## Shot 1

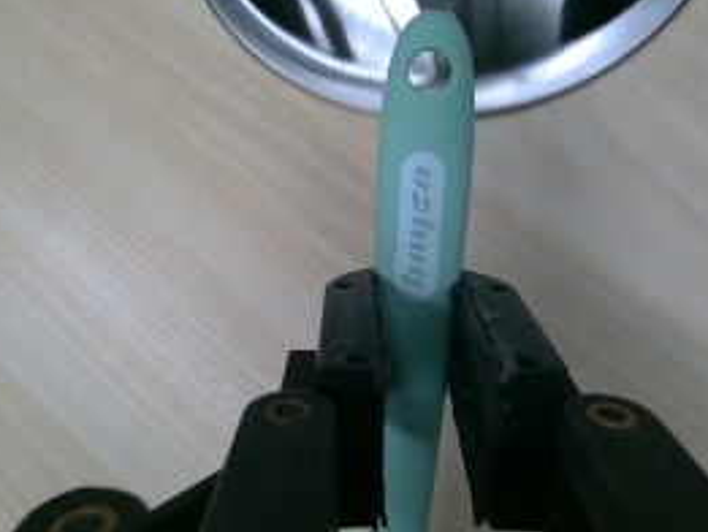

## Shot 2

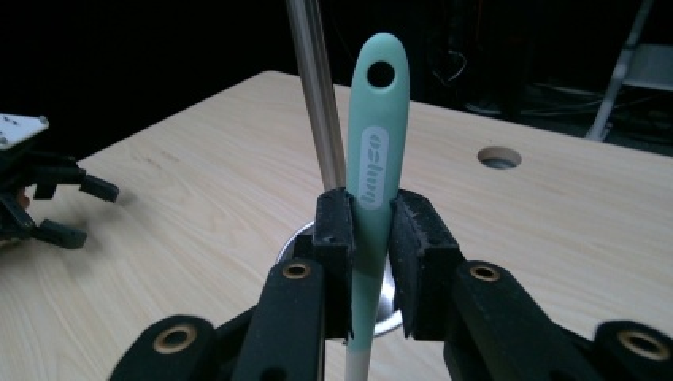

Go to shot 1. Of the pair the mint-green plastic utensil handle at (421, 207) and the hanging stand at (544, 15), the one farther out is the hanging stand.
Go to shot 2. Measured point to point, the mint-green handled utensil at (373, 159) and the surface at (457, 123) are sixteen inches apart.
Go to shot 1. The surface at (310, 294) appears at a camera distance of six inches.
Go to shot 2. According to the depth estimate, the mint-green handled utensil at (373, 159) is three inches from the camera.
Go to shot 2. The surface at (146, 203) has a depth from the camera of seventeen inches.
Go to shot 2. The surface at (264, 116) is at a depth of twenty-two inches.
